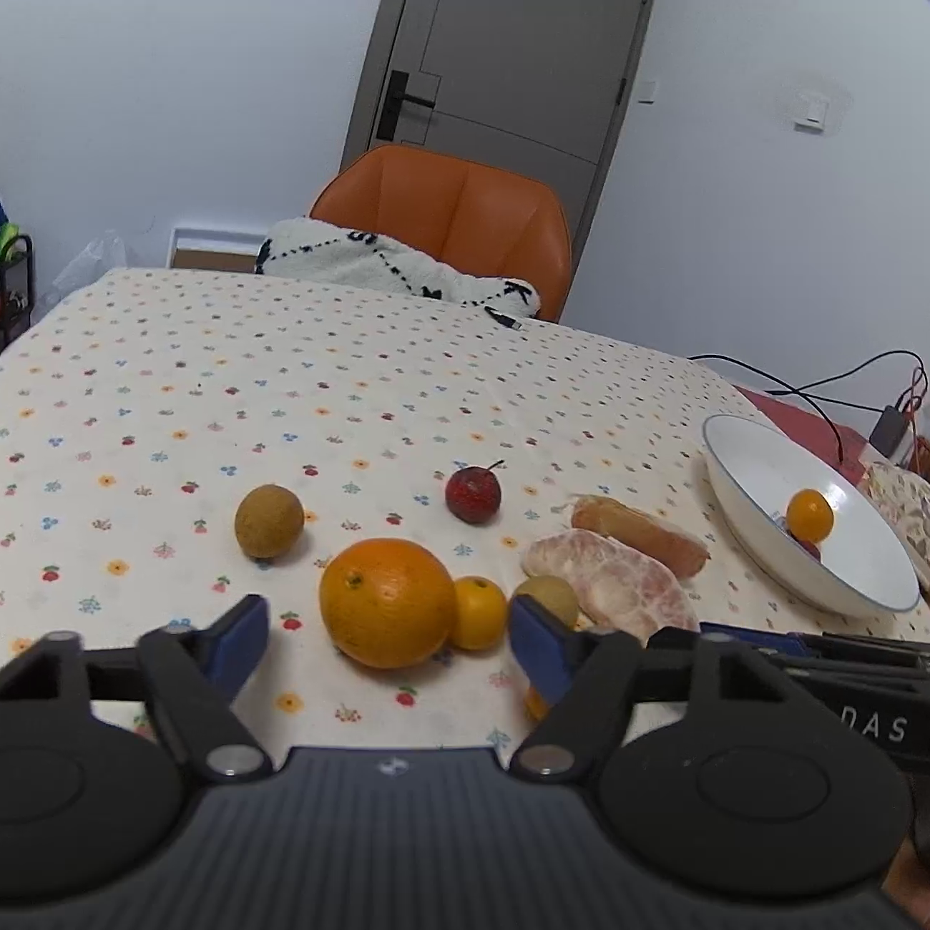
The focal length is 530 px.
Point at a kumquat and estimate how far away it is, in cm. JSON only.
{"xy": [478, 610], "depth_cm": 17.4}
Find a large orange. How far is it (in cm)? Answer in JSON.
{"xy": [387, 604], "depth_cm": 14.9}
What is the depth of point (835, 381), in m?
0.785
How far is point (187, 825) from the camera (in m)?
0.047
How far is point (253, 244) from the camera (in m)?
1.533
